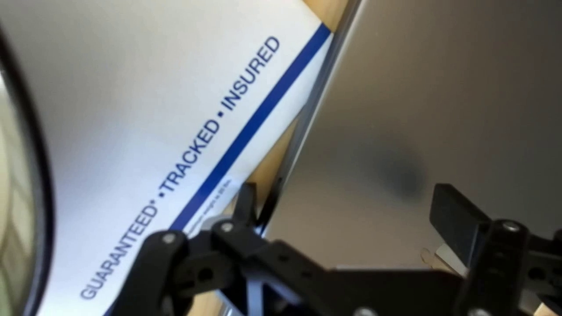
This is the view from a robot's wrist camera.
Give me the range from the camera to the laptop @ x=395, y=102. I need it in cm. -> 15.7 cm.
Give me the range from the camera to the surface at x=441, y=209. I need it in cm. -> 15.3 cm.
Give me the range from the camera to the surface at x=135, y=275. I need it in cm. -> 9.0 cm.
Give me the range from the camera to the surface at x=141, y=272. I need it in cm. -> 9.1 cm.
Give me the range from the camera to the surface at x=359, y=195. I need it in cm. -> 17.2 cm.
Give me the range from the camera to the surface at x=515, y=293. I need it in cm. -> 7.8 cm.
